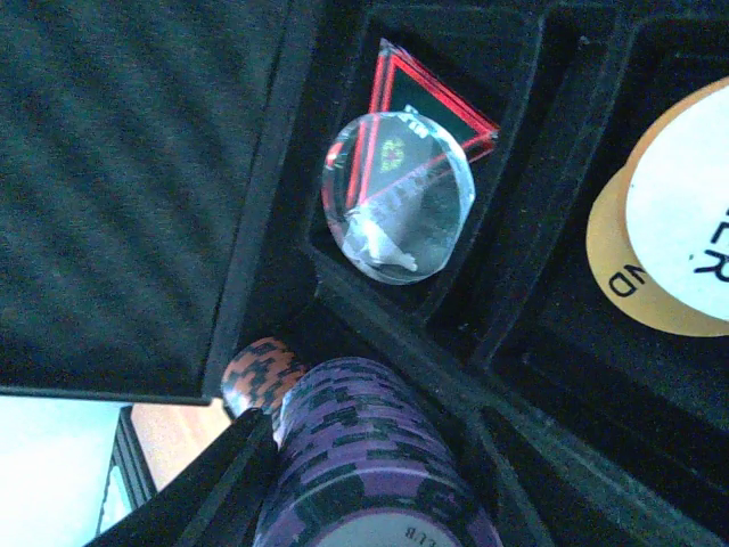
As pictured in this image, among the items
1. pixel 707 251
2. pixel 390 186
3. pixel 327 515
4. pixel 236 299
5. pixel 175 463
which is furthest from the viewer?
pixel 175 463

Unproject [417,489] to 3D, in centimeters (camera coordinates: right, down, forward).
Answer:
(0.8, 3.4, 7.0)

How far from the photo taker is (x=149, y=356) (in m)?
0.22

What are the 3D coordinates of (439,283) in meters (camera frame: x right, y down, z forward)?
(0.024, 0.003, 0.145)

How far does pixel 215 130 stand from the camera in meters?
0.19

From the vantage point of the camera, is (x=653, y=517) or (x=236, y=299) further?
(x=236, y=299)

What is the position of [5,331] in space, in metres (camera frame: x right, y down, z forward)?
(-0.158, 0.026, 0.194)

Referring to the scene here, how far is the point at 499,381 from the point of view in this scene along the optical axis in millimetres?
124

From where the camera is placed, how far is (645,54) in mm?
103

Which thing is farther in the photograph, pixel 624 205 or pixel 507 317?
pixel 507 317

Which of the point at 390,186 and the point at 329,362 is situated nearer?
the point at 329,362

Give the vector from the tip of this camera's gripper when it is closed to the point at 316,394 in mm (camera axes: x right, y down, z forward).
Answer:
(-13, -4, 12)

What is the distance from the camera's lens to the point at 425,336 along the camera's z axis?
5.63 inches

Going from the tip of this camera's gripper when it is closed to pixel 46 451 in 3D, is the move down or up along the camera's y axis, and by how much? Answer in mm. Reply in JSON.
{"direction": "down", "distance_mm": 157}

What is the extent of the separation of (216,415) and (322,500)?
0.856 feet

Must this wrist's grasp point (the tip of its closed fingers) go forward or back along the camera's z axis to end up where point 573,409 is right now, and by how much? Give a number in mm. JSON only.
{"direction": "forward", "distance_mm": 24}

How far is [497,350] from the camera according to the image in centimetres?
12.7

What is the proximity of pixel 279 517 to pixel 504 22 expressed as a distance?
5.34 inches

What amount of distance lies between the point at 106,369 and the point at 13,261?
6.3 centimetres

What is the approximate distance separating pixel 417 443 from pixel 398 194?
0.10 m

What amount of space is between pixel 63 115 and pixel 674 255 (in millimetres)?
207

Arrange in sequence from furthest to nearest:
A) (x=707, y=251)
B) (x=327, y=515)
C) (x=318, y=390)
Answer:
(x=318, y=390), (x=707, y=251), (x=327, y=515)

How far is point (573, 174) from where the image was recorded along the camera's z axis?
116 mm

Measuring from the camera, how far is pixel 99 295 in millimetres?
202

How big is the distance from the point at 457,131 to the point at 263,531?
12.8 cm

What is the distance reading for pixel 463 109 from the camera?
0.15m

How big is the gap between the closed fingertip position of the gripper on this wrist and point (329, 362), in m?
0.04
